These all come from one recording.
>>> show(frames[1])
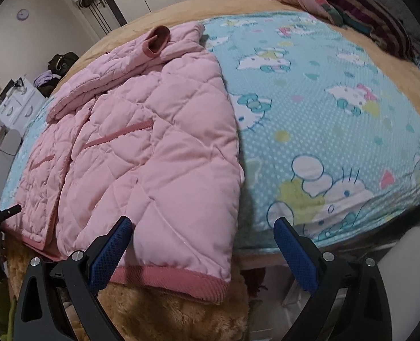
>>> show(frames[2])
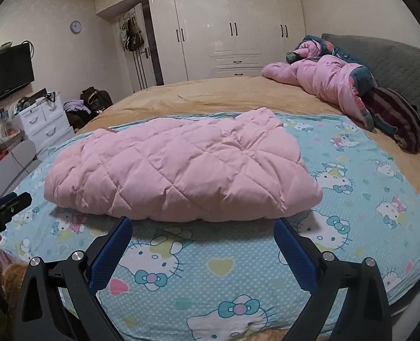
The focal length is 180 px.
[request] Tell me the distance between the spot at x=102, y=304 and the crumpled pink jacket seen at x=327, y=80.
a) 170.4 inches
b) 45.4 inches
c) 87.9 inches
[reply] b)
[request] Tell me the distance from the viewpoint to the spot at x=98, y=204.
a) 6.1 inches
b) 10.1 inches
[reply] b)
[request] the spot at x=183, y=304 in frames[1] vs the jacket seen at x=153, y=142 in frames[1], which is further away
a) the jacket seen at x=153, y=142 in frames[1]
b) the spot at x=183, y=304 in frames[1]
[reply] a)
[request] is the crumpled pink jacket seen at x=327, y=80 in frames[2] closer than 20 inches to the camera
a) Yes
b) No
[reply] b)
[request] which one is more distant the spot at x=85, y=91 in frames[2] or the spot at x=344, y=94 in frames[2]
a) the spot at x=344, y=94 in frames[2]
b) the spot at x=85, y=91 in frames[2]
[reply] b)
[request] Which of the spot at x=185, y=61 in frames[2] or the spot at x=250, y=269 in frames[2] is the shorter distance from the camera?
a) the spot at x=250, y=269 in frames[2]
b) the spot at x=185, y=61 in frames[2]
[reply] a)
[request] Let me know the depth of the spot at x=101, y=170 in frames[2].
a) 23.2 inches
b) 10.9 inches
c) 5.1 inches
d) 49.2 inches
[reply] b)
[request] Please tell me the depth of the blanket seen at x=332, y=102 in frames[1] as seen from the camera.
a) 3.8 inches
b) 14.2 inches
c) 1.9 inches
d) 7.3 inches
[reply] d)
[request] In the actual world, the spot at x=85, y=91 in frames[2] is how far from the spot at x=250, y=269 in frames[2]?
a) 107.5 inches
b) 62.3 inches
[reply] a)
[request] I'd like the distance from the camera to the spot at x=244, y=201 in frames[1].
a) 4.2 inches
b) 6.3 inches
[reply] b)
